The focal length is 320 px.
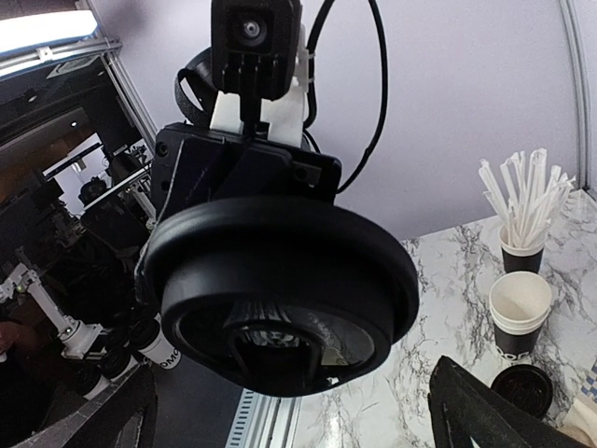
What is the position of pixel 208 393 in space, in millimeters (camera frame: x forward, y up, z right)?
(583, -352, -169)

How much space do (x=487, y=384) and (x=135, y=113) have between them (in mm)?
926

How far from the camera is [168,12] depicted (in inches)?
23.14

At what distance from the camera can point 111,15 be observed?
596mm

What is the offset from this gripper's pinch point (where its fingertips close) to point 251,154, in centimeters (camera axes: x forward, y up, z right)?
(4.5, 8.1, -1.8)

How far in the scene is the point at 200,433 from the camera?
50.0 centimetres

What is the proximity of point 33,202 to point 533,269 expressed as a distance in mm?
3772

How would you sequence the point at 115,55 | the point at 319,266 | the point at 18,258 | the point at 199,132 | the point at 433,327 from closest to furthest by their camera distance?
the point at 319,266 → the point at 199,132 → the point at 433,327 → the point at 115,55 → the point at 18,258

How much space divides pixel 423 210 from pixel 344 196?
20.2cm

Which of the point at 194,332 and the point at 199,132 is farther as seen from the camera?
the point at 199,132

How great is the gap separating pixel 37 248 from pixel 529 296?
3.51 metres

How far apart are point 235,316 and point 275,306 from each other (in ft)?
0.05

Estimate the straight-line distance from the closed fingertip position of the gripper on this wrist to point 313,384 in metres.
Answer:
0.02

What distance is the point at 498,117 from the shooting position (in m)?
0.58

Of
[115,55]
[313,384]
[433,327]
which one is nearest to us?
[313,384]

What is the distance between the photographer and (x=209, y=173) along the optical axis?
13.2 cm

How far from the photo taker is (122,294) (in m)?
2.44

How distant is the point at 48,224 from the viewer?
2.64 m

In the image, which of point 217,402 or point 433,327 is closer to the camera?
point 433,327

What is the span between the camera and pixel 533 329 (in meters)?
0.31

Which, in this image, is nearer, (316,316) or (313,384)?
(316,316)

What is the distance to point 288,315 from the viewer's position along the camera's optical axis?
79mm

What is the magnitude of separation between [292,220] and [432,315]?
549 millimetres

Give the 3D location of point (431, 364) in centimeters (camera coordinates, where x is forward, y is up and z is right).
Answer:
(44.8, -22.8, 22.5)

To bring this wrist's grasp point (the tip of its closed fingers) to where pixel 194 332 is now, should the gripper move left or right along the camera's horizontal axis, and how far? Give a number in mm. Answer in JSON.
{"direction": "left", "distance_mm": 31}

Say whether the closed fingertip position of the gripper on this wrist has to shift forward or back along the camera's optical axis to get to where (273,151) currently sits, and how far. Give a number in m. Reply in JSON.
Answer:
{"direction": "forward", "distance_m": 0.050}

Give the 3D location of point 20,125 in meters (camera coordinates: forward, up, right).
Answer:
(2.587, 1.075, -3.021)
